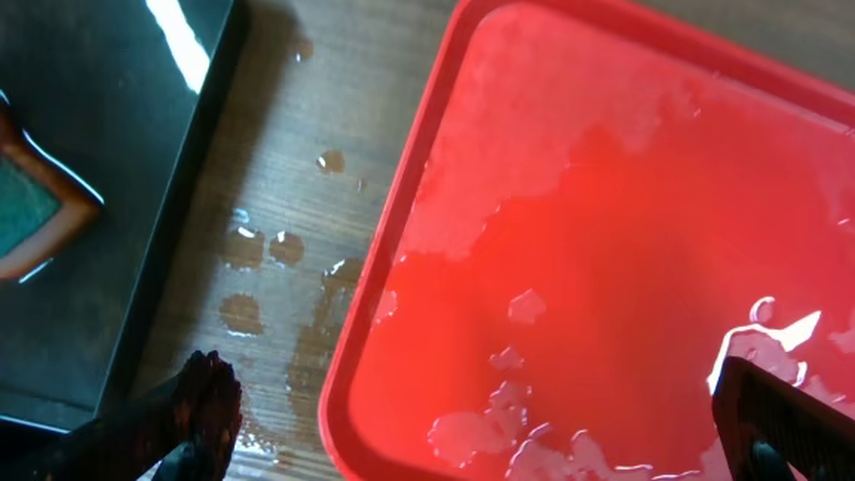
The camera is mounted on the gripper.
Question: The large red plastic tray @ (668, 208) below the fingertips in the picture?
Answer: no

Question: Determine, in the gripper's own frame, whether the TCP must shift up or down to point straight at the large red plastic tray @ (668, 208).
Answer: down

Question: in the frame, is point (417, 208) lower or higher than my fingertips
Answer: higher

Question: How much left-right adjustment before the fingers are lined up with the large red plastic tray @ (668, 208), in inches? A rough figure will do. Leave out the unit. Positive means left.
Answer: -5

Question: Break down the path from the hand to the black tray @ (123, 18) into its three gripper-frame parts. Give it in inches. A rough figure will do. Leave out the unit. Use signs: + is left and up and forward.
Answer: [7, 2, 8]

